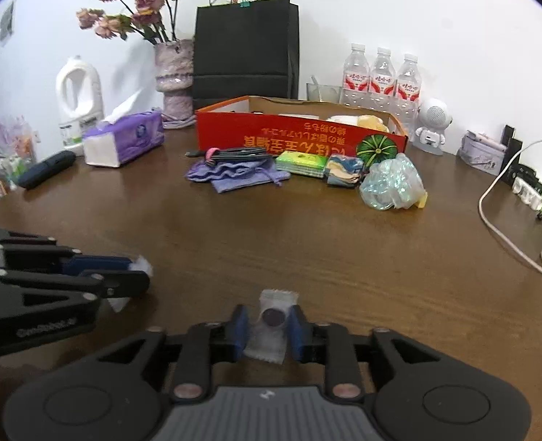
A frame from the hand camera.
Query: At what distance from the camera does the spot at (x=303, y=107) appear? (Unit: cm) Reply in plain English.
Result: The spot at (x=303, y=107) appears at a camera distance of 54.9 cm.
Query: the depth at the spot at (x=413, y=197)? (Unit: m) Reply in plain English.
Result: The spot at (x=413, y=197) appears at a camera distance of 0.262 m.
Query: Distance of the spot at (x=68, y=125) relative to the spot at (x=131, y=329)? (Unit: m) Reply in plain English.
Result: The spot at (x=68, y=125) lies at a distance from the spot at (x=131, y=329) of about 0.536 m.
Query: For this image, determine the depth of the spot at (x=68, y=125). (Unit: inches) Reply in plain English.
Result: From where the picture was taken, the spot at (x=68, y=125) is about 17.3 in away.
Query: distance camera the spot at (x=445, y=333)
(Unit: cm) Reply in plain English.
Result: The spot at (x=445, y=333) sits 14.9 cm from the camera.
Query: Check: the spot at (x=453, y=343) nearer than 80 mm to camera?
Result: no
